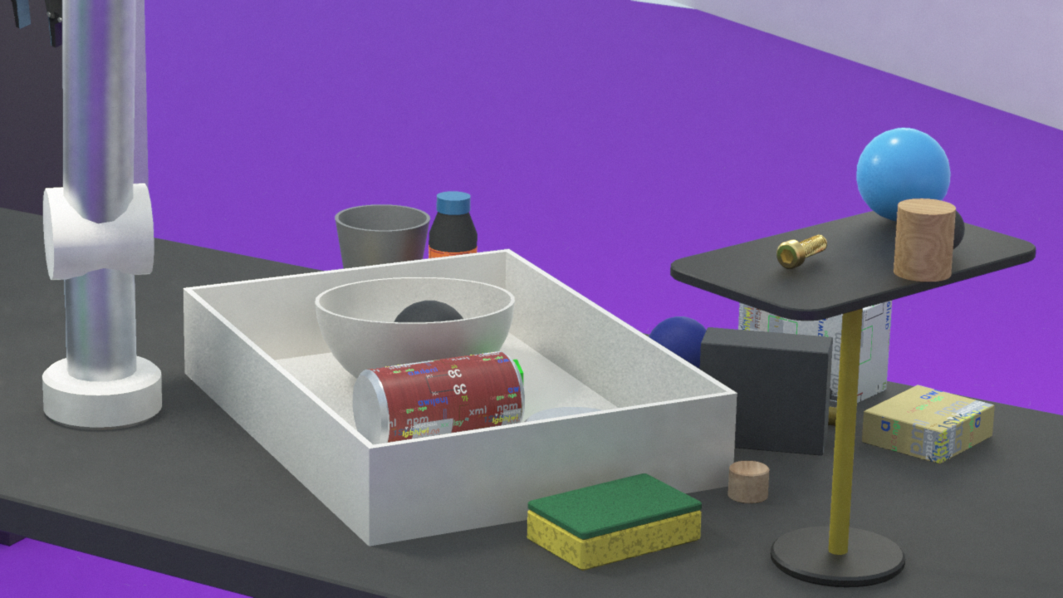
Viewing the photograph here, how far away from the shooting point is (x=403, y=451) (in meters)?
1.97

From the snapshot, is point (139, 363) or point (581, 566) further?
point (139, 363)

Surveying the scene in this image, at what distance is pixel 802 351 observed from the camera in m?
2.14

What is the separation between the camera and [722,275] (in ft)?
6.06

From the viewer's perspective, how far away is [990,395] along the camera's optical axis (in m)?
4.42

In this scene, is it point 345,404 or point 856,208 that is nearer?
point 345,404

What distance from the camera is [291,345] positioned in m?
2.35

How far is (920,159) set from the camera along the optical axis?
1.94m

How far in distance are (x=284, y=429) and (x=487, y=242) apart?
120.63 inches

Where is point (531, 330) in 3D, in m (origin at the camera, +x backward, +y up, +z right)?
(-2.385, -0.028, 0.000)

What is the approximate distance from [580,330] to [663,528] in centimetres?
35.6

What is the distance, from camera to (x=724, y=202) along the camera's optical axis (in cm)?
546.5

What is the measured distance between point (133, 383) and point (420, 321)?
239mm

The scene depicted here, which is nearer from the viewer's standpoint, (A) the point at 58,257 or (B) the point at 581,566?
(B) the point at 581,566

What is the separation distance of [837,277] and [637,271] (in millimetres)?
3170

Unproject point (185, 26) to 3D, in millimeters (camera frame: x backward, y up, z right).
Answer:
(-6885, 681, -864)

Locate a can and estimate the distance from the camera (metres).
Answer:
(438,397), 2.124 metres

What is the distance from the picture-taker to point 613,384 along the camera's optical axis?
88.77 inches
